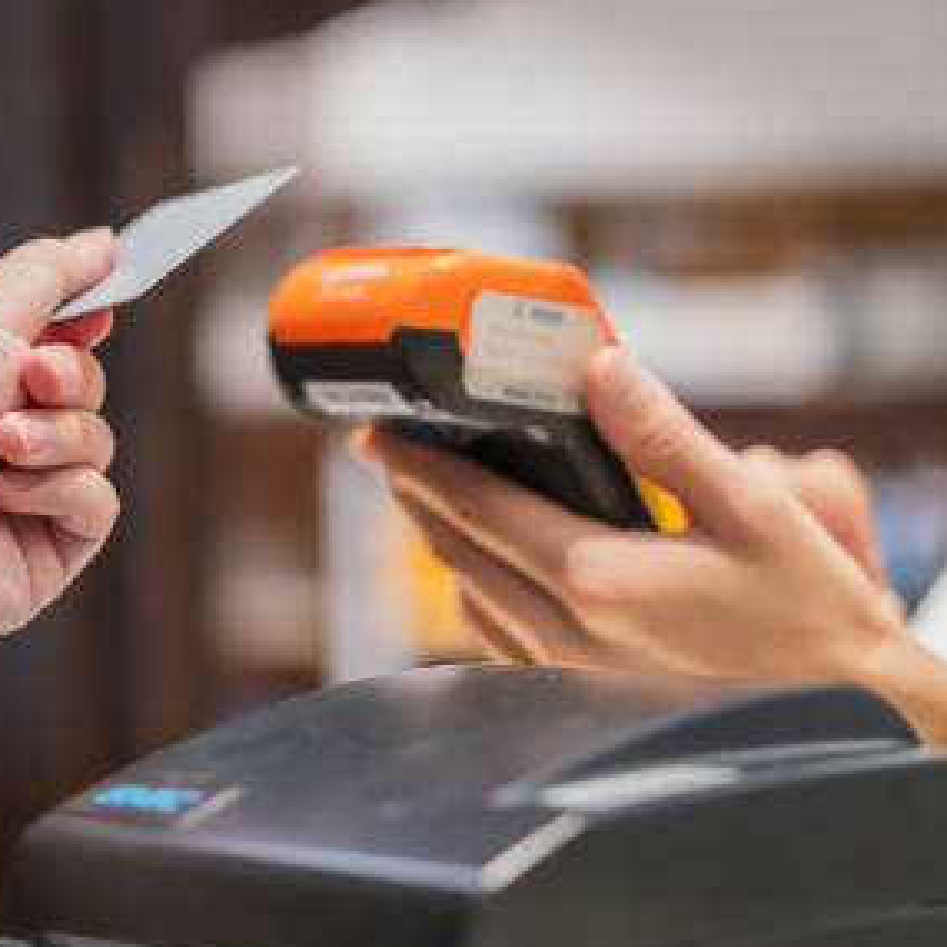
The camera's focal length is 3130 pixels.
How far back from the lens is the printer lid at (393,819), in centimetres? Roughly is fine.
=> It's roughly 66 centimetres from the lens.
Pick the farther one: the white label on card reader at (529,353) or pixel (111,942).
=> It would be the white label on card reader at (529,353).
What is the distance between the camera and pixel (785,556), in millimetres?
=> The depth is 901 millimetres.
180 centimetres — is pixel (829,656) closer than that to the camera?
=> Yes
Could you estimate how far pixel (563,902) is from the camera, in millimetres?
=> I'd say 643 millimetres.
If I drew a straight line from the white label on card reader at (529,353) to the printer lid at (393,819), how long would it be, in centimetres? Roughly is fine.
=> roughly 23 centimetres
